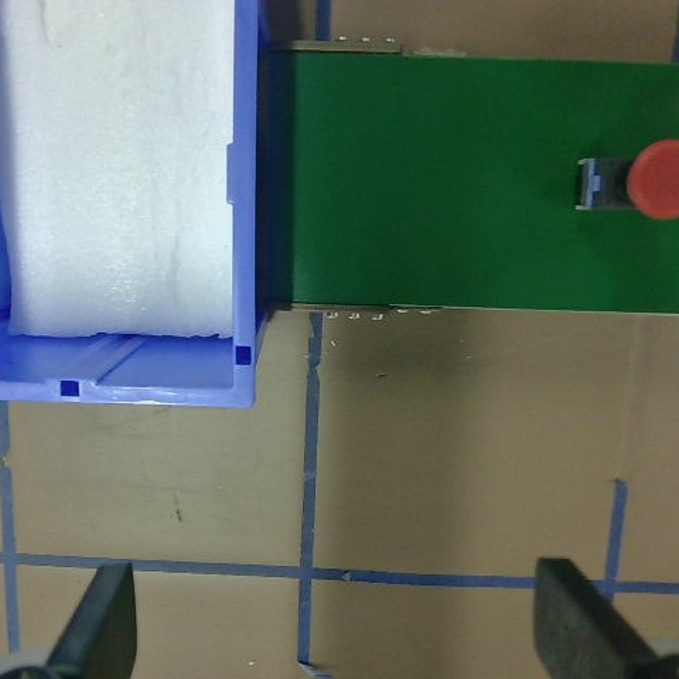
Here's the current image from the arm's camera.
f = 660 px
Distance between end-effector fingertips and the red cap?
a. 0.099 m
b. 0.294 m
c. 0.205 m
d. 0.142 m
Answer: b
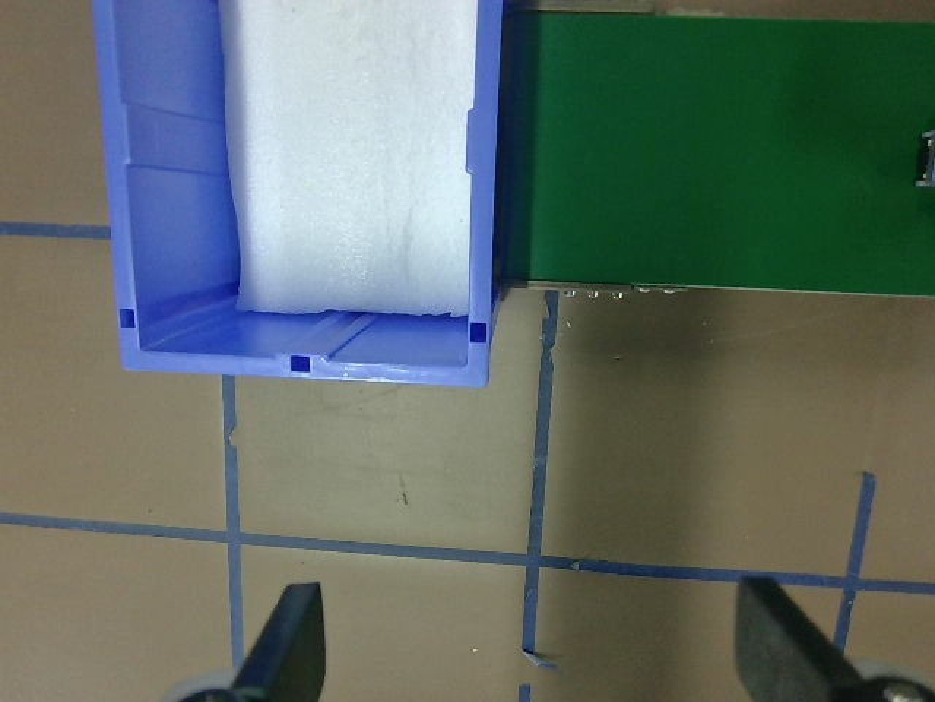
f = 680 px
Distance between end-effector fingertips and the blue bin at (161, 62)?
a. 1.551 m
b. 0.357 m
c. 0.171 m
d. 0.744 m
Answer: b
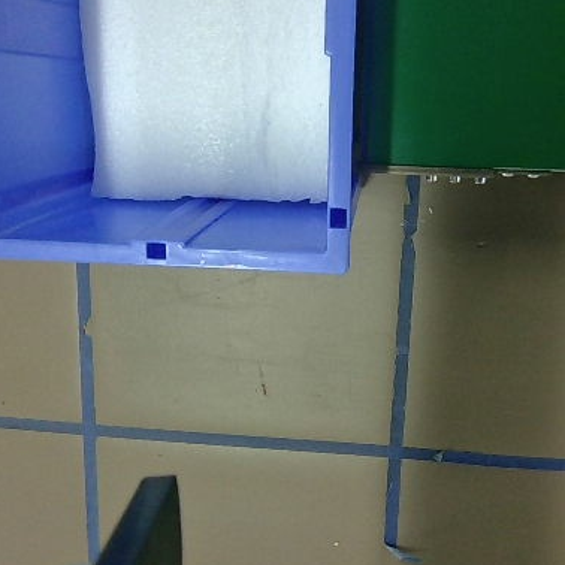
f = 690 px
Distance between end-effector fingertips and the blue bin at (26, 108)?
a. 0.177 m
b. 0.096 m
c. 0.327 m
Answer: c
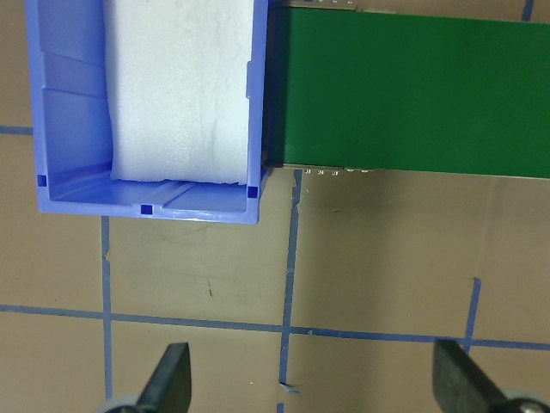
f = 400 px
Distance between end-effector fingertips and the blue bin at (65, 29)?
a. 0.369 m
b. 0.744 m
Answer: a
